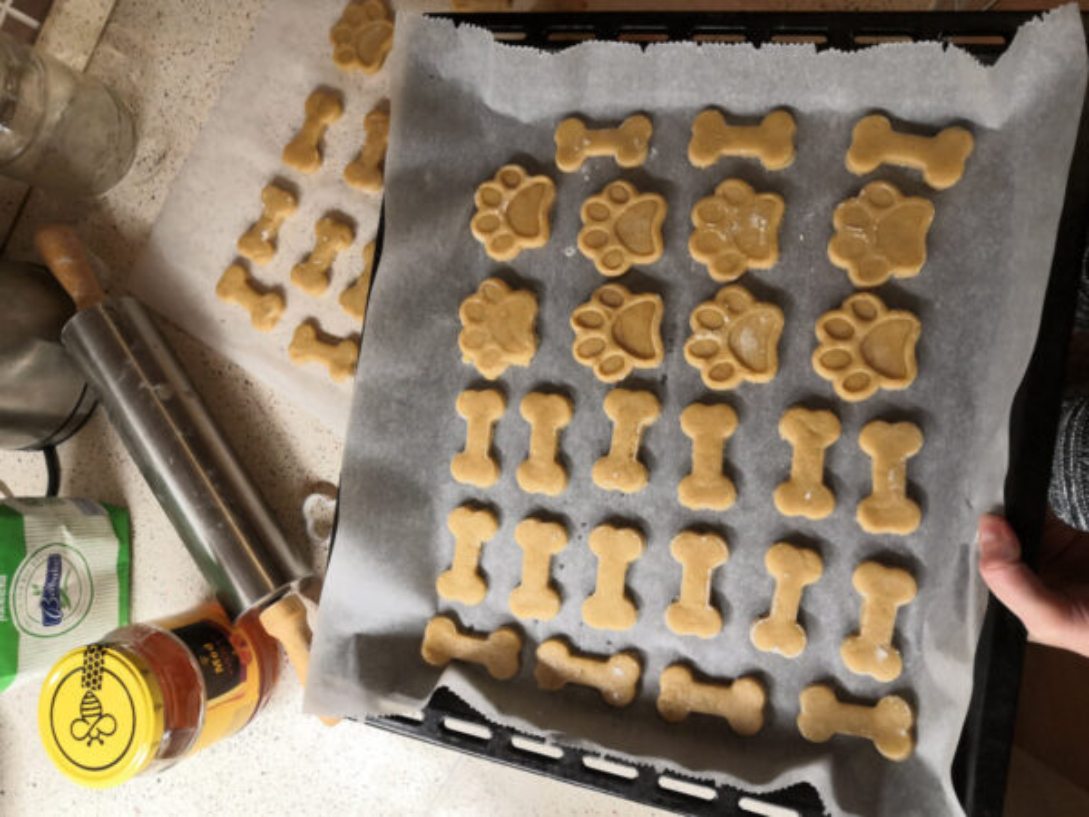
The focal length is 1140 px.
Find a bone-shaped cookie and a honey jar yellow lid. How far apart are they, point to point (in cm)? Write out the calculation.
Bone-shaped cookie: pixel (910, 151), depth: about 62.4 cm
Honey jar yellow lid: pixel (100, 716), depth: about 64.9 cm
Offset across the image: about 55.0 cm
Depth offset = 64.9 - 62.4 = 2.5 cm
Straight-line distance = sqrt(offset across the image^2 + depth offset^2) = sqrt(55.0^2 + 2.5^2) = 55.1 cm
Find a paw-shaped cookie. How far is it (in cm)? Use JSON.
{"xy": [881, 235], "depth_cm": 63.3}
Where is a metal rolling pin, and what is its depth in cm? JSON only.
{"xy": [180, 451], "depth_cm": 74.1}
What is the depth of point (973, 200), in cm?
62.1
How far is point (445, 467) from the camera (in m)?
0.701
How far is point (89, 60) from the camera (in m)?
0.806
